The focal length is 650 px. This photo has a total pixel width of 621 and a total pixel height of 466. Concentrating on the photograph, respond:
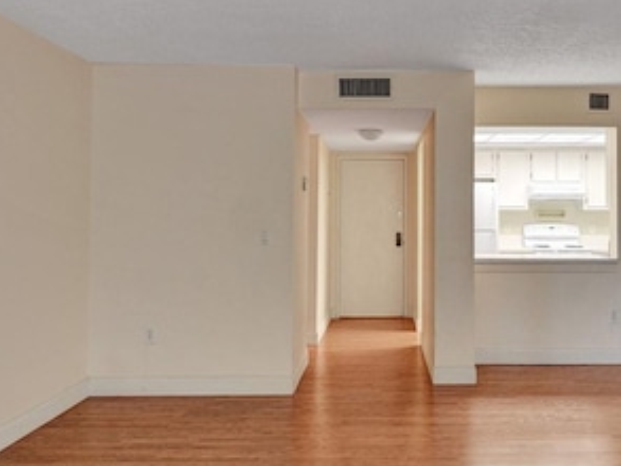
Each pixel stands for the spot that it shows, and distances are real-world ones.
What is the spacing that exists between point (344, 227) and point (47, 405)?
16.1 ft

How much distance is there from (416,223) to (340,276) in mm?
1643

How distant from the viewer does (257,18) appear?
3699 millimetres

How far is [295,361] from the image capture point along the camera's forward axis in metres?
5.01

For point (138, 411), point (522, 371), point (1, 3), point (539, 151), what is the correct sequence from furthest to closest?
point (539, 151) > point (522, 371) > point (138, 411) > point (1, 3)

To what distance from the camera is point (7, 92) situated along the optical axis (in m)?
3.87

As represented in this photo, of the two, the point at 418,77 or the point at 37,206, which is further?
the point at 418,77

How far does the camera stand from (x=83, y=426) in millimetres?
4220

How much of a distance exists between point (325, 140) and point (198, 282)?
2964 millimetres

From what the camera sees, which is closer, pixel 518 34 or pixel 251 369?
pixel 518 34

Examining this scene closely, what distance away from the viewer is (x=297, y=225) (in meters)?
5.09

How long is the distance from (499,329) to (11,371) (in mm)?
3842

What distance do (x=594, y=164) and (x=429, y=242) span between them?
3.26m

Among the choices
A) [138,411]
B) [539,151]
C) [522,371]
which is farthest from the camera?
[539,151]

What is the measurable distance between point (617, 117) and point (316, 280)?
3384 millimetres

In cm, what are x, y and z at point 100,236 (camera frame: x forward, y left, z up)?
(492, 149, -2)

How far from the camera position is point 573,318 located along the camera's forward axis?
18.4ft

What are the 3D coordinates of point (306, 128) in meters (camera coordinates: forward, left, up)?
(5.69, 0.01, 0.92)

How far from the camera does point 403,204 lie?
8500 mm

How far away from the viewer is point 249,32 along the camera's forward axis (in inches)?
157

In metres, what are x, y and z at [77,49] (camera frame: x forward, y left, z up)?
(4.53, 1.52, 1.23)

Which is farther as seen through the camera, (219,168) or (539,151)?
(539,151)

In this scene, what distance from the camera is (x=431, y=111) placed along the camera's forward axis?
16.4ft
